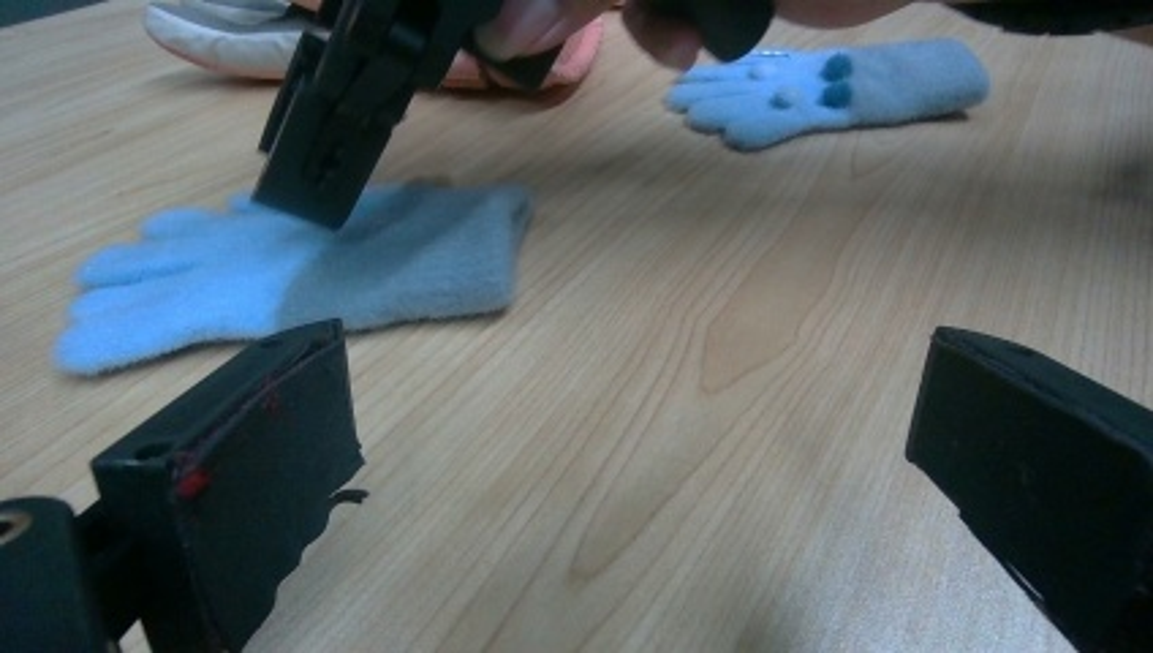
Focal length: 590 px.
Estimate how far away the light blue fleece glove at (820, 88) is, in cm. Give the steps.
True size ~ 12.7 cm
Edges: (685, 114), (977, 60)
Size in the image = sqrt((977 - 685)**2 + (114 - 60)**2) = 297 px
Distance = focal length * true size / size in the image = 590 * 12.7 / 297 = 25.2 cm
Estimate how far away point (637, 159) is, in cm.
23.8
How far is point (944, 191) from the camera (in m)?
0.22
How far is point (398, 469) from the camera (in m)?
0.14
